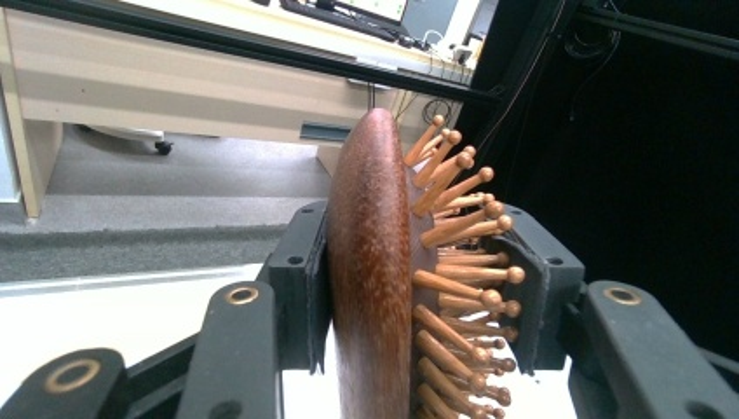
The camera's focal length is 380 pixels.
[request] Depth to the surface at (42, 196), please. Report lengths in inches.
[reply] 47.2 inches
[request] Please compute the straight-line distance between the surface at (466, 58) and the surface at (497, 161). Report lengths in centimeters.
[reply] 46.0 centimeters
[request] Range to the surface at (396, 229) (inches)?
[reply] 2.9 inches
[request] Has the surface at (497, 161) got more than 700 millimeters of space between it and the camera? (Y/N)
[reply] Y
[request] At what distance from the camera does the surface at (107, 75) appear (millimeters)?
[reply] 1038 millimeters
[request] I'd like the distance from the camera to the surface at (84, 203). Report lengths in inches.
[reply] 49.5 inches
